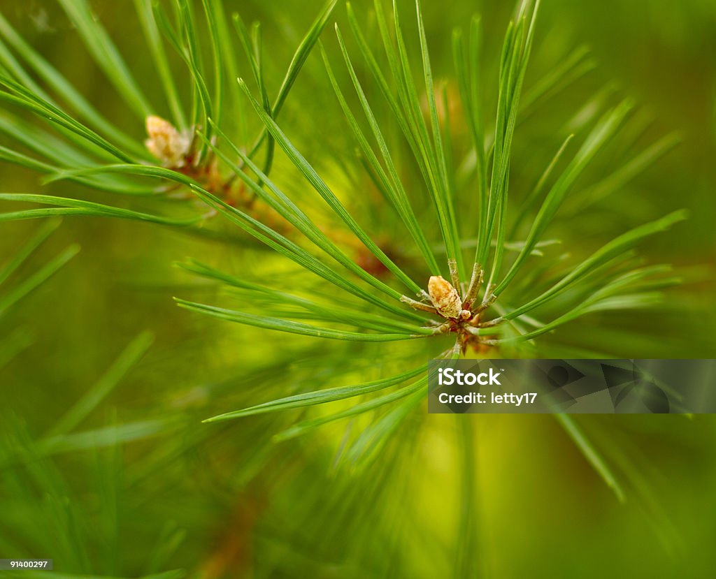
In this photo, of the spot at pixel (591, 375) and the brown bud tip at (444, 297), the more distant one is the spot at pixel (591, 375).
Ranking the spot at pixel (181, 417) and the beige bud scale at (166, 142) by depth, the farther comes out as the spot at pixel (181, 417).
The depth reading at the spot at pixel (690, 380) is 162 mm.
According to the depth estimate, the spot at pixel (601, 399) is 139 mm from the camera.
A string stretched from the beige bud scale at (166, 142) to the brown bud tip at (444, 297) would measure 57 mm.
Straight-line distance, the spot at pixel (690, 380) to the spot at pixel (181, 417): 111 mm.
